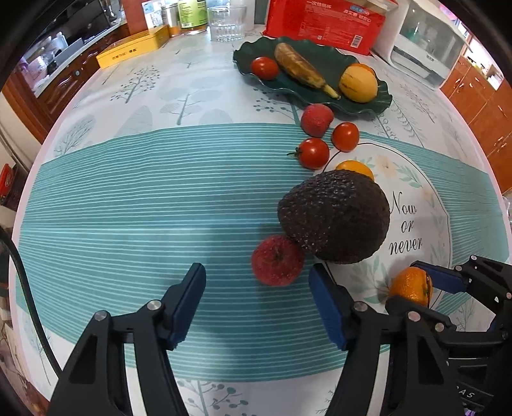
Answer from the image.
Switching sharp focus from the cherry tomatoes to the avocado, should the focus distance move farther or nearer? Nearer
If the two objects were slid sideways until they lined up along the camera's line of sight, which would be blocked from view, the avocado or the cherry tomatoes? The cherry tomatoes
To group a napkin with the green dish located at (378,102), which side of the photo, left or right, should it be placed on? Right
